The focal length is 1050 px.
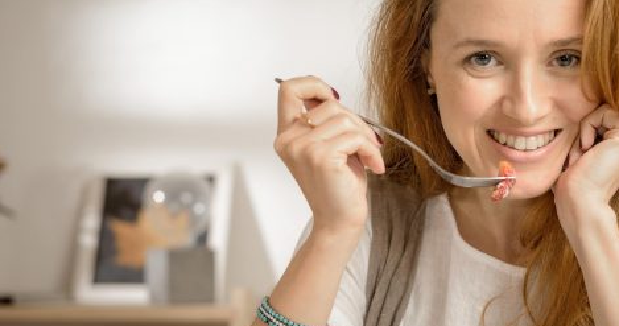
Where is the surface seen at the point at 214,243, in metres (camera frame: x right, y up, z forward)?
(-0.23, -0.19, 2.55)

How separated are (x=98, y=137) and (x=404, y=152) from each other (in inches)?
55.2

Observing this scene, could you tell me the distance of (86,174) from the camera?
107 inches

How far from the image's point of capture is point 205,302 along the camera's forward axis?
93.4 inches

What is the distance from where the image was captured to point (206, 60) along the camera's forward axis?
8.80 ft

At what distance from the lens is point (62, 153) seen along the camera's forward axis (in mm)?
2751

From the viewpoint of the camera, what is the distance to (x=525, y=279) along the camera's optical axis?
51.6 inches

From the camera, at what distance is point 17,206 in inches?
109

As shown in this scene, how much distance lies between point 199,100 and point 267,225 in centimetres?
36

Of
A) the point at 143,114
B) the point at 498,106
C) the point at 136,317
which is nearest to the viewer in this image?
the point at 498,106

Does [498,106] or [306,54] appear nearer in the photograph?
[498,106]

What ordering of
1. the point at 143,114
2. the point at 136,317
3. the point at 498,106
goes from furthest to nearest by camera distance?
1. the point at 143,114
2. the point at 136,317
3. the point at 498,106

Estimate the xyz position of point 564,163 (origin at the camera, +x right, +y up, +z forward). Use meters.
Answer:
(0.32, 0.00, 1.29)

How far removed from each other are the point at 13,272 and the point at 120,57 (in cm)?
62

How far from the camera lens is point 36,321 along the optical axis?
2618mm

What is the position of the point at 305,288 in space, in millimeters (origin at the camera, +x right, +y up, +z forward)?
(-4, -132, 1107)

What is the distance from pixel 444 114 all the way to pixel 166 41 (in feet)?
4.87

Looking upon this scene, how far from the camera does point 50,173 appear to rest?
2.75 meters

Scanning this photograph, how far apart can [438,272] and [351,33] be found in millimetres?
1235

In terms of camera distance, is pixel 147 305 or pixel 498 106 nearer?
pixel 498 106

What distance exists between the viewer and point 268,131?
262 centimetres

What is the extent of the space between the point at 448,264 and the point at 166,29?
149 cm

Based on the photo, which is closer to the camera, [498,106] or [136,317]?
[498,106]
